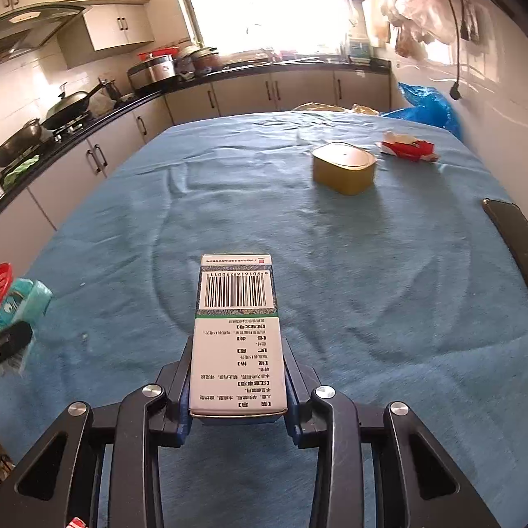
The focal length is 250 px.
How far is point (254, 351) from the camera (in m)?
0.089
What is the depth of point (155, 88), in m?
1.283
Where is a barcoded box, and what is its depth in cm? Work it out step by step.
Pixel: (238, 335)
Opposite edges: (194, 337), (281, 335)
Span in pixels = √((281 - 194)² + (337 - 335)²) = 87 px
Actual span ≈ 3.3 cm
Distance = focal length × actual span / span in pixels = 250 × 3.3 / 87 = 9.5 cm
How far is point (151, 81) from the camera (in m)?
1.220
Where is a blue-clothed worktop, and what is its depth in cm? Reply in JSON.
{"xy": [362, 261], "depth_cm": 17.6}
